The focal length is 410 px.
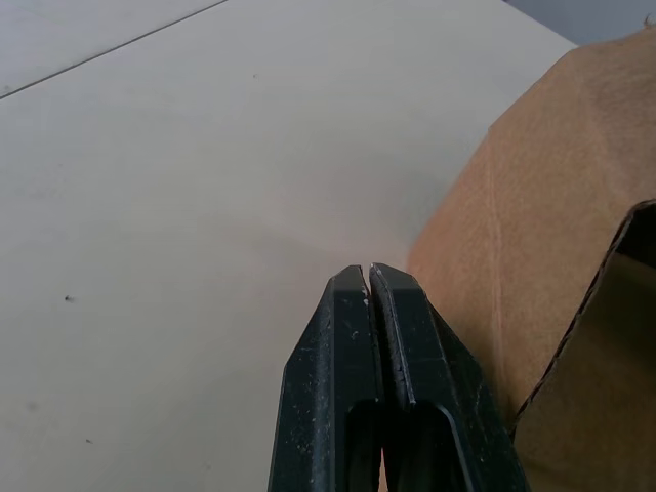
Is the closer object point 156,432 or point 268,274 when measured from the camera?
point 156,432

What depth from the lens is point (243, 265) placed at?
12.9 centimetres

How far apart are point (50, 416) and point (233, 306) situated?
0.163 ft

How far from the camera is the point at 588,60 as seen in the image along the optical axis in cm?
8.4

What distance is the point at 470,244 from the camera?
0.328ft

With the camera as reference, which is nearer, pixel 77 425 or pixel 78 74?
pixel 77 425

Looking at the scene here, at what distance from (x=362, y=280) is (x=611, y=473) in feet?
0.36

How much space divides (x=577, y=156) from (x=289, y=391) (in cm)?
6.9

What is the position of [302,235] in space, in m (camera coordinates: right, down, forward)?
(-0.009, -0.003, 0.145)

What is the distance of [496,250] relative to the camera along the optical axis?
0.281ft

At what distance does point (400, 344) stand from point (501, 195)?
5.1 centimetres

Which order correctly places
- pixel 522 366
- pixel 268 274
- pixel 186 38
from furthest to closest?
pixel 186 38, pixel 268 274, pixel 522 366

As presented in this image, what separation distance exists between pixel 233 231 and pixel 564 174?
0.320 ft

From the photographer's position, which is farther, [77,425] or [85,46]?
[85,46]

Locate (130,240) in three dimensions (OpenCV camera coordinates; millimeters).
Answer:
(-60, -1, 121)

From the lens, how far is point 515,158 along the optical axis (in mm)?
96

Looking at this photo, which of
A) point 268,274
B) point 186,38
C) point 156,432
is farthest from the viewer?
point 186,38

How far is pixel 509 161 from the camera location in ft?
0.32

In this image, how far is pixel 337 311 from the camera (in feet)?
0.23

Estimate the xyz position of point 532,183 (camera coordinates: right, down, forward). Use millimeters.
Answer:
(44, -13, 86)

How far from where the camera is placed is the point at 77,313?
10.6 centimetres

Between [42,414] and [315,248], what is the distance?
0.290ft

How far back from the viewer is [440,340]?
66 millimetres
